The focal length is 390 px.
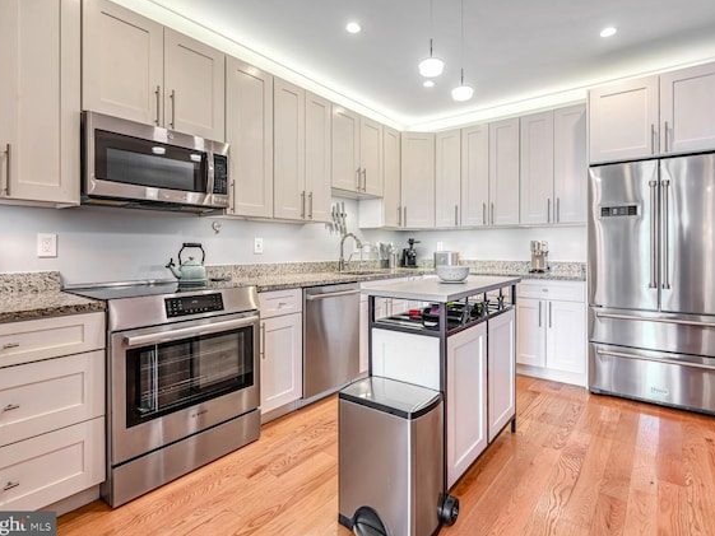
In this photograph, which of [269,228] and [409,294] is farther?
[269,228]

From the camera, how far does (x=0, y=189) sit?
1.80 meters

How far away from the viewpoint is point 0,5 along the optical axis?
176 centimetres

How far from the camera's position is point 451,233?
14.7 feet

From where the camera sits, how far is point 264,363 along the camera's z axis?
99.3 inches

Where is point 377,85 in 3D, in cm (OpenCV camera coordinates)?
(20, -172, 367)

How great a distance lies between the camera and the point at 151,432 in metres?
1.93

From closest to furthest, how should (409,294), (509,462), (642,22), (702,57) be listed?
(409,294) → (509,462) → (642,22) → (702,57)

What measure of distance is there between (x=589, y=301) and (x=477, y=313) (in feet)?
5.37

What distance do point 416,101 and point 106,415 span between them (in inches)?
146

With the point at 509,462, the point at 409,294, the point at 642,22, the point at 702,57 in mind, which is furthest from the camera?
the point at 702,57

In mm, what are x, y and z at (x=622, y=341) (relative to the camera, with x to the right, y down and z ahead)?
(2059, 573, 2930)

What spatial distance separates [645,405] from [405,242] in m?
2.87

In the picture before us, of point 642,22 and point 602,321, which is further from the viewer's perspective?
point 602,321

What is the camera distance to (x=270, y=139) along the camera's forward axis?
2907 millimetres

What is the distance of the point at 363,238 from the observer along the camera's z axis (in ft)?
14.2

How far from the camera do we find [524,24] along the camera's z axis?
8.54 ft

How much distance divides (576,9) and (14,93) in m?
3.10

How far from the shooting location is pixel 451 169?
163 inches

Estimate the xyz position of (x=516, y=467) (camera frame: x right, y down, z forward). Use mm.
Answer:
(848, 1062, 2031)

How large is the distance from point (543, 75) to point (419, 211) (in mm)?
1710

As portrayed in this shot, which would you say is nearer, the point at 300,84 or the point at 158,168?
the point at 158,168

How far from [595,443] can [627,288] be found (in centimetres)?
126
